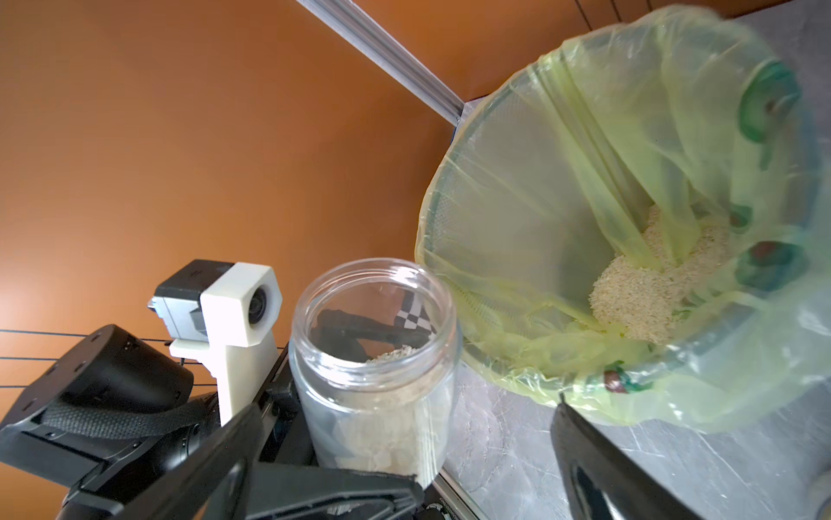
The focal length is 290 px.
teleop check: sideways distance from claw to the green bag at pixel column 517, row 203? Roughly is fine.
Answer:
right by 0.12 metres
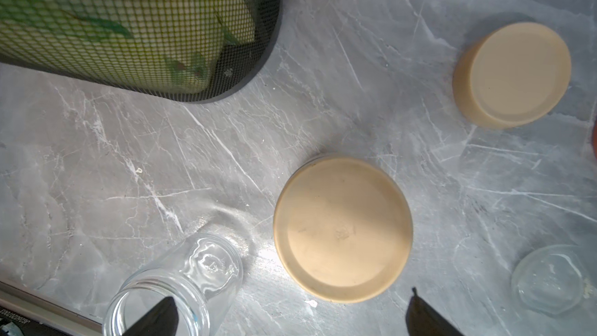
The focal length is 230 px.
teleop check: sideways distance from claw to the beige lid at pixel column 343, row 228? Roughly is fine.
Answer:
right by 0.03 metres
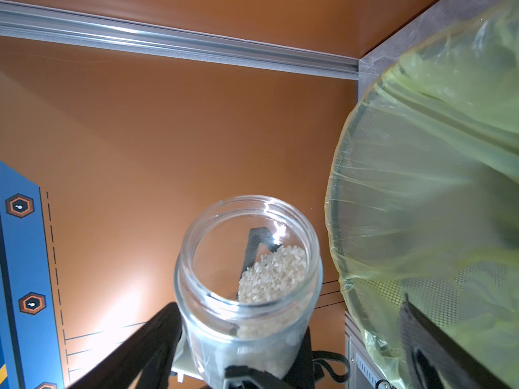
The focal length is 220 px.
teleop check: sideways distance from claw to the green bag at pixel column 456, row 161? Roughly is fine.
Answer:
right by 0.18 metres
